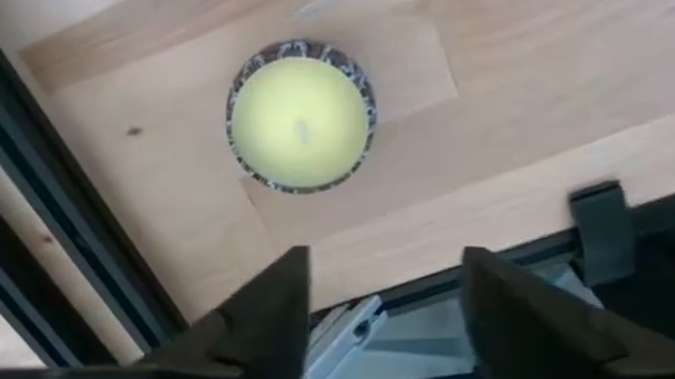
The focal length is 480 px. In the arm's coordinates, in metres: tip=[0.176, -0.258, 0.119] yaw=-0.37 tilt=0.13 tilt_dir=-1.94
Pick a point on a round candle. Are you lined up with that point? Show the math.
Round candle: at (298, 115)
Where the gripper would land: (363, 120)
Offset right in the image: about -0.026 m
Offset up in the image: about 0.003 m
Image right, in the arm's axes = (cos(yaw), sin(yaw)) = (cos(-0.37), sin(-0.37)) = (0.932, -0.362)
Image up, in the arm's axes = (-sin(yaw), cos(yaw)) = (0.362, 0.932)
Move = offset right * image right + offset up * image up = -0.026 * (0.932, -0.362) + 0.003 * (0.362, 0.932) = (-0.023, 0.012) m
New position = tip + move = (0.176, -0.258) + (-0.023, 0.012) = (0.153, -0.246) m
Distance to move = sqrt((-0.023)^2 + 0.012^2) = 0.026 m
Lined up (within 0.02 m)? 0.026 >= 0.02, so no
